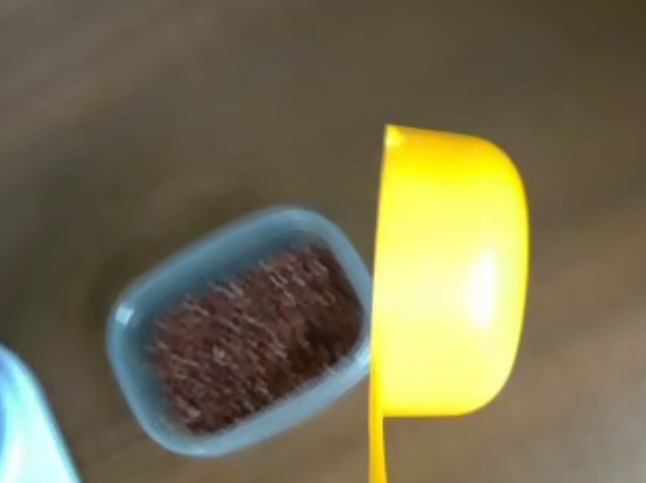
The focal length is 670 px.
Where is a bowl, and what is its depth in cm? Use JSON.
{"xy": [270, 231], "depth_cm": 42.0}
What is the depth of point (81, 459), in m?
0.472
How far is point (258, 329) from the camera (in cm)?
43.5
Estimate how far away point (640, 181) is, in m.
0.463
